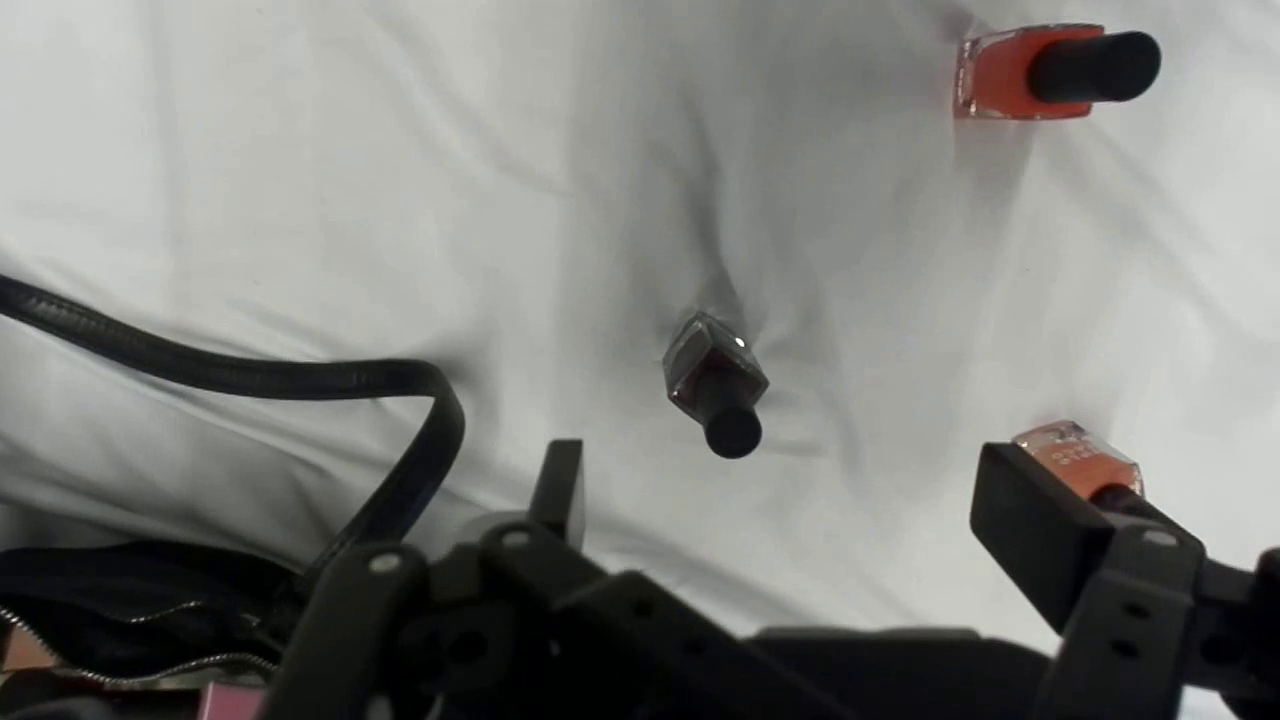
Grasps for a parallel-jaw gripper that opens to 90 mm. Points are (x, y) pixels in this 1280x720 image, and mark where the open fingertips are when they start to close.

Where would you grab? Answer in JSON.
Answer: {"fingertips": [[666, 413], [780, 376]]}

